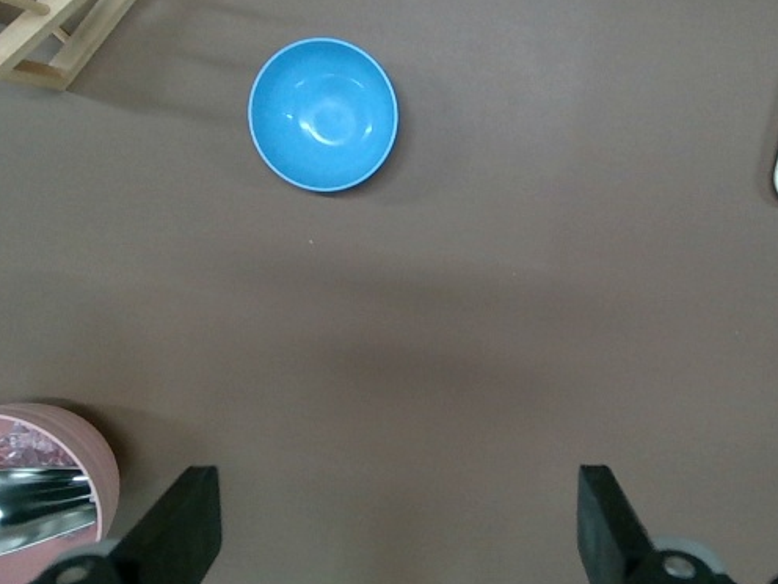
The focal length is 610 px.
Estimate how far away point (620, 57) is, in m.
0.57
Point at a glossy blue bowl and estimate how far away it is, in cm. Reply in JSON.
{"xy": [325, 115], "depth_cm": 58.3}
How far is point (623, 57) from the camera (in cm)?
57.4
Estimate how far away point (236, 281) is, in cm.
62.0
